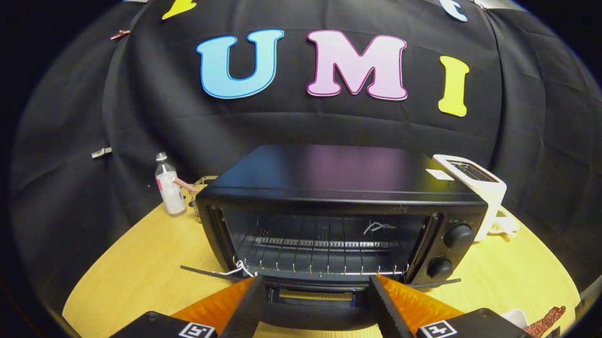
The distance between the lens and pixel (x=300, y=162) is 29 cm.
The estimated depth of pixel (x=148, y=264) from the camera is 32 cm.
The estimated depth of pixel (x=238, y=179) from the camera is 24 cm.
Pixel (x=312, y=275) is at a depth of 27 cm.
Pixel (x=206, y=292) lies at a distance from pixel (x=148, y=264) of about 18 cm.
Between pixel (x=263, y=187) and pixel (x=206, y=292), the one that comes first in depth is pixel (x=263, y=187).
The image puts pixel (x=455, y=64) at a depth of 60 cm.
